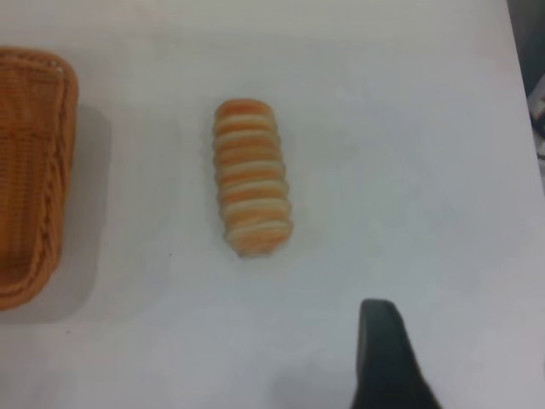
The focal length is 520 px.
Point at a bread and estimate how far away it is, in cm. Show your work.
Location: (250, 170)
Opposite edges: (241, 99), (260, 253)
Span in the image = sqrt((260 - 241)^2 + (253 - 99)^2) = 155 px
Physical span: about 14.1 cm
Distance from the camera = focal length * physical span / span in the image = 520 * 14.1 / 155 = 47.3 cm
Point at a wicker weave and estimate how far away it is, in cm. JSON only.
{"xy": [38, 83], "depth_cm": 43.5}
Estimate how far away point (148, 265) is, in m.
0.452
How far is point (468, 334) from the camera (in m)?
0.457
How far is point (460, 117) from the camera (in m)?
0.525
